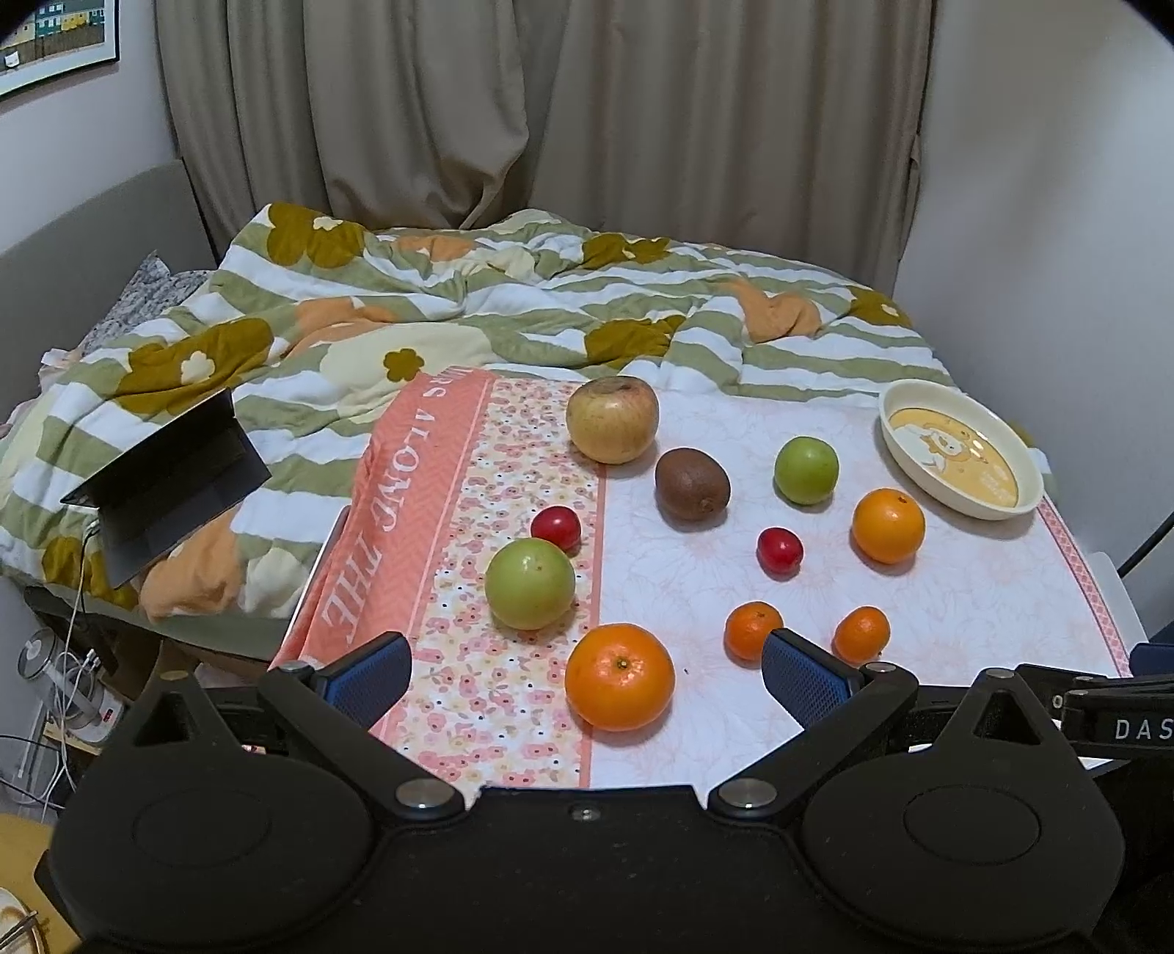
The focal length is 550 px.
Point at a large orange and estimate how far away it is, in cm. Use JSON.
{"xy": [621, 680], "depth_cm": 26.6}
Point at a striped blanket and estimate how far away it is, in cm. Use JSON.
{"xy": [320, 316], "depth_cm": 89.3}
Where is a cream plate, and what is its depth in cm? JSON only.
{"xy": [963, 455], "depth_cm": 47.3}
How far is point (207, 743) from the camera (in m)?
0.062
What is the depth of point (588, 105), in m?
1.154
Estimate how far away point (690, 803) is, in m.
0.061
